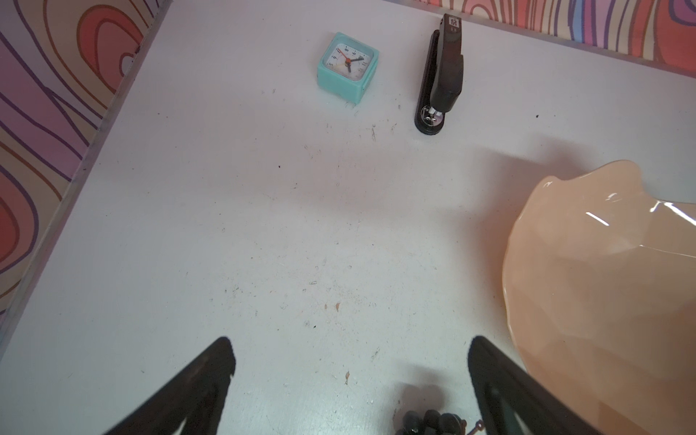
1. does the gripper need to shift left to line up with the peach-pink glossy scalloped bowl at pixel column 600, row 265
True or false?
False
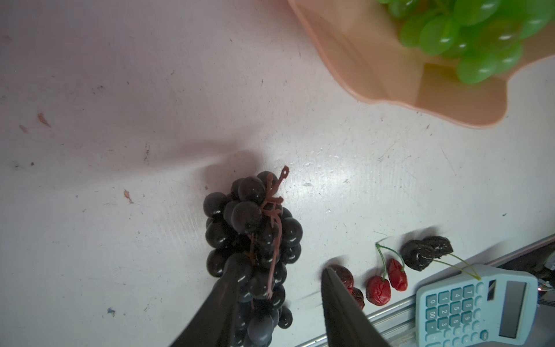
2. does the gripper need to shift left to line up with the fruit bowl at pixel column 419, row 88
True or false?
False
